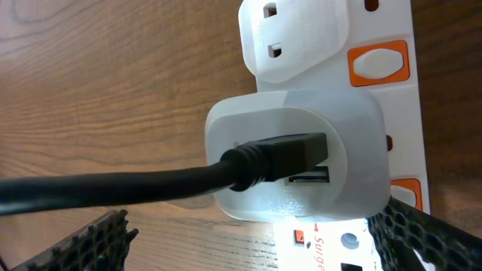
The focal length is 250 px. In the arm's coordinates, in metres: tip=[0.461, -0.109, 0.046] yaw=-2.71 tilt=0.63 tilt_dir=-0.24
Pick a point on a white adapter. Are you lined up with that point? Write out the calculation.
White adapter: pixel (339, 192)
Going straight down, the gripper lands at: (238, 223)
Gap right in the picture ~ 0.037 m
Gap up in the picture ~ 0.018 m
Picture right, in the arm's axes = (cos(yaw), sin(yaw)) = (cos(-2.71), sin(-2.71)) = (-0.908, -0.418)
Picture up, in the arm's axes = (-sin(yaw), cos(yaw)) = (0.418, -0.908)
Move = gap right * picture right + gap up * picture up = 0.037 * (-0.908, -0.418) + 0.018 * (0.418, -0.908) = (-0.026, -0.032) m
Target = tip + move = (0.461, -0.109) + (-0.026, -0.032) = (0.435, -0.141) m
Length of the move = sqrt((-0.026)**2 + (-0.032)**2) = 0.041 m
Lined up (within 0.02 m)? 0.041 >= 0.02, so no
